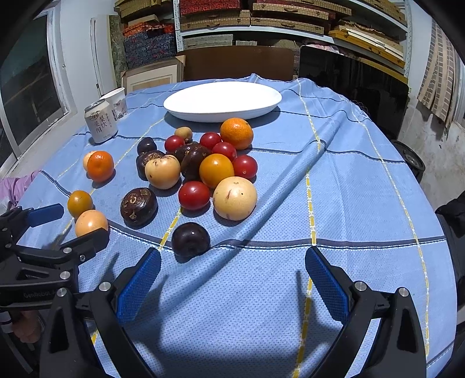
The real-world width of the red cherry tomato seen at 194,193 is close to 0.031 m.
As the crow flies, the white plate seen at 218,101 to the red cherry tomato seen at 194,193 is 0.315 m.
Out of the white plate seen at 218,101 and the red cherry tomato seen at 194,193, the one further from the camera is the white plate.
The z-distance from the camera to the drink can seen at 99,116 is 0.261 m.
